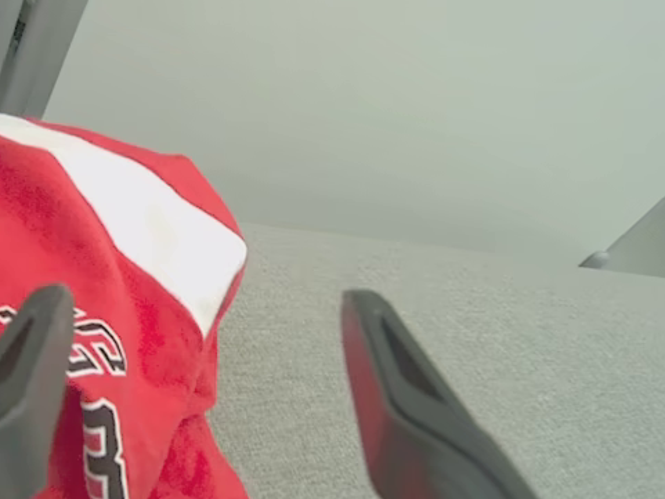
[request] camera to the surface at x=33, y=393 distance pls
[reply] Roughly 8.4 centimeters.
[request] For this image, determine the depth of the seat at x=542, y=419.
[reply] Roughly 41.5 centimeters.
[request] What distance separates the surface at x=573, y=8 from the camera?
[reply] Roughly 77.5 centimeters.
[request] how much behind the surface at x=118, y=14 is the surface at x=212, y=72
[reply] Roughly 8.2 centimeters.
